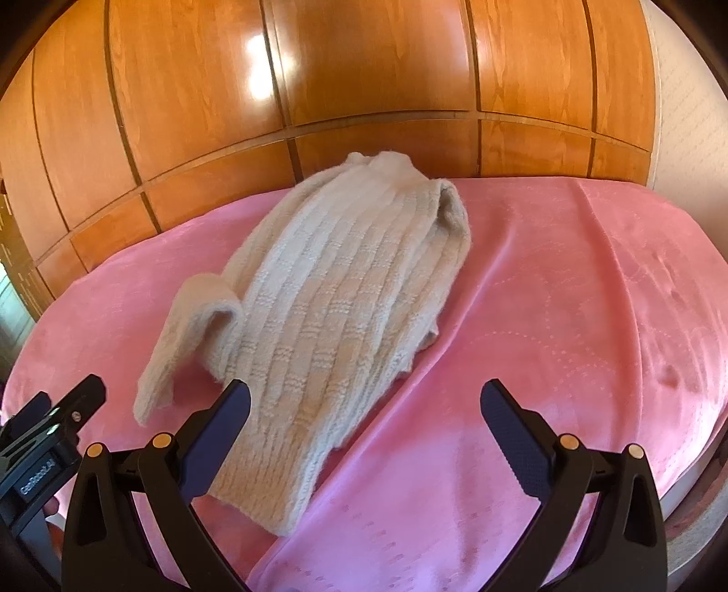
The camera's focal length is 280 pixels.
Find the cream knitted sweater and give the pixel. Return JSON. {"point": [328, 310]}
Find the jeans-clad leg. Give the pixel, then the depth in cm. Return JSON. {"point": null, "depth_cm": null}
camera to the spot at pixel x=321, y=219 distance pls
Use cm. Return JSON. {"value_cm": 28.1}
